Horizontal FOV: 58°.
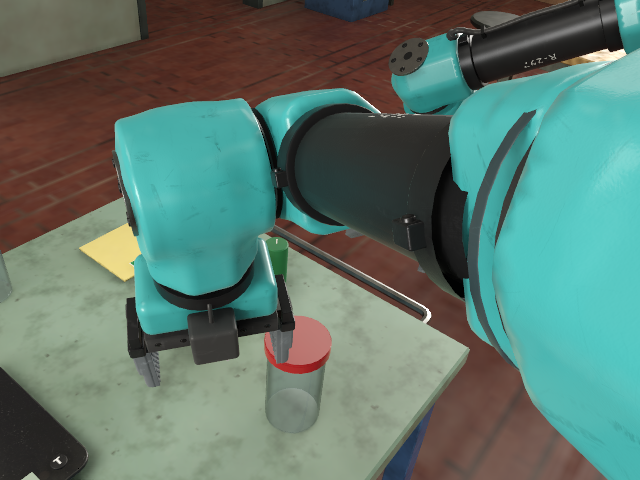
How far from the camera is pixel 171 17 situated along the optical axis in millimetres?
4533

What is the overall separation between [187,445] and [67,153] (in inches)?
96.97

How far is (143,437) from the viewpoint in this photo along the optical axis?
703 millimetres

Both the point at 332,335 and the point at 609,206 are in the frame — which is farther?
the point at 332,335

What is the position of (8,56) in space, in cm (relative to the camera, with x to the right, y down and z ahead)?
(-182.8, -107.7, 341.7)

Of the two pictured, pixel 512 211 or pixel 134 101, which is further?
pixel 134 101

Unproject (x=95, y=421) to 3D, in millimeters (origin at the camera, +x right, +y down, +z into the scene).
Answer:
(-276, 223, 715)

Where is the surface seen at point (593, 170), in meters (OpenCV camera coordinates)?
(0.046, -0.012, 0.099)

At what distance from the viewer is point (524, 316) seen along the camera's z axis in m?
0.108

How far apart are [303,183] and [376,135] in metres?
0.071

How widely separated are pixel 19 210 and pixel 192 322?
236.0 cm

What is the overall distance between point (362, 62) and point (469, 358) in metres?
2.697

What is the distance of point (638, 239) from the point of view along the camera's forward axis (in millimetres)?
91

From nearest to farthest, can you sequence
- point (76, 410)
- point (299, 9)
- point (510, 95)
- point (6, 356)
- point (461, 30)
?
point (510, 95)
point (461, 30)
point (76, 410)
point (6, 356)
point (299, 9)

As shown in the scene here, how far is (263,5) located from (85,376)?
4.705 meters

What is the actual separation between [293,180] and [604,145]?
20.3 cm

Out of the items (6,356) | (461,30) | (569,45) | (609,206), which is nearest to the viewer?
(609,206)

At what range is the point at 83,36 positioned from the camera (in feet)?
12.277

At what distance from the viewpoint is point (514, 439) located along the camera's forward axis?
174.2 cm

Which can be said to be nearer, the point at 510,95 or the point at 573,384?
the point at 573,384

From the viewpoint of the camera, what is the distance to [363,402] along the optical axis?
770 millimetres

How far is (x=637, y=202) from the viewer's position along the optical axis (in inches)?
3.65

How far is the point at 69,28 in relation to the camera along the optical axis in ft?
11.953
